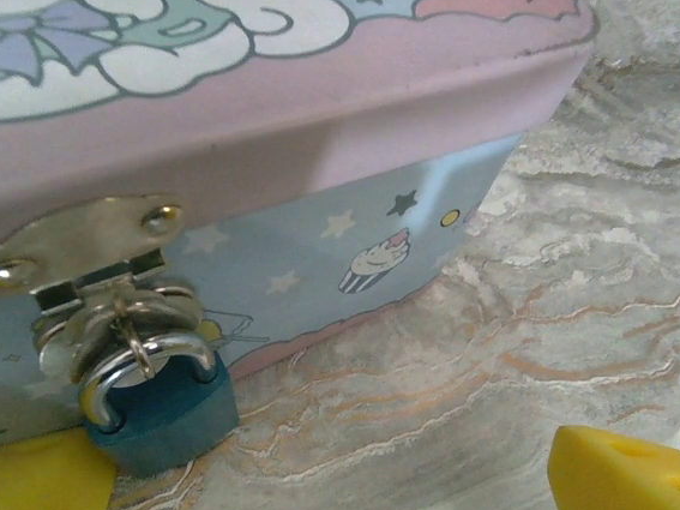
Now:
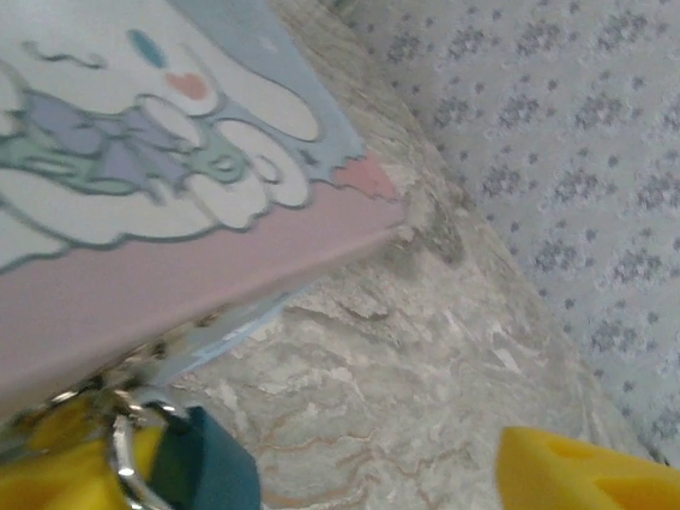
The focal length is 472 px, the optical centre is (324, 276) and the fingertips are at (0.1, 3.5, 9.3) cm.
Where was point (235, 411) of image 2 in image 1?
[478, 286]
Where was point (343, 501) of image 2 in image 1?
[640, 374]
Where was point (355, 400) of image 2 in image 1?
[645, 262]
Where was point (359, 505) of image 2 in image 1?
[667, 380]
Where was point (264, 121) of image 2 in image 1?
out of view
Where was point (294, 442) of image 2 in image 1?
[559, 312]
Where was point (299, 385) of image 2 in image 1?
[557, 254]
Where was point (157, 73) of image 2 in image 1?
out of view
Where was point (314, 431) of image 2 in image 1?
[586, 300]
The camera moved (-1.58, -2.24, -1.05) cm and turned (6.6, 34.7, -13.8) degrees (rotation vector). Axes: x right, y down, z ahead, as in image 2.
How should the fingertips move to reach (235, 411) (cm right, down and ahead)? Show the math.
Match in image 1: (478, 286)
Lens distortion: small
Corrected for the turn = (478, 286) rotated by (-6.6, -34.7, 13.8) degrees = (172, 343)
Parallax in y = 343 - 411 = -68 px
Pixels from centre = 343 - 276 = 67 px
Depth = (focal length * move down - pixels from centre * move ahead) / parallax = (472 * (-2.24) - 67 * (-1.05)) / (-68) = (-1057.28 - (-70.35)) / (-68) = -986.93 / (-68) = 14.5 cm
Right of the camera = (x - centre x) * depth / focal length = (235 - 324) * 14.5 / 472 = -2.7 cm
Down from the camera = (y - centre y) * depth / focal length = (411 - 276) * 14.5 / 472 = 4.1 cm
From the fingertips = (right, down, depth) - fingertips = (-2.7, 4.1, 14.5) - (0.1, 3.5, 9.3) = (-2.8, 0.6, 5.2) cm
Would closing now pinch that exact spot? no
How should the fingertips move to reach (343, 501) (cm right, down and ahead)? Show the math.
Match in image 1: (640, 374)
Lens distortion: small
Corrected for the turn = (640, 374) rotated by (-6.6, -34.7, 13.8) degrees = (290, 444)
Parallax in y = 444 - 501 = -57 px
Pixels from centre = 444 - 276 = 168 px
Depth = (focal length * move down - pixels from centre * move ahead) / parallax = (472 * (-2.24) - 168 * (-1.05)) / (-57) = (-1057.28 - (-176.4)) / (-57) = -880.88 / (-57) = 15.5 cm
Right of the camera = (x - centre x) * depth / focal length = (343 - 324) * 15.5 / 472 = 0.6 cm
Down from the camera = (y - centre y) * depth / focal length = (501 - 276) * 15.5 / 472 = 7.4 cm
From the fingertips = (right, down, depth) - fingertips = (0.6, 7.4, 15.5) - (0.1, 3.5, 9.3) = (0.5, 3.9, 6.2) cm
Would closing now pinch that exact spot? no
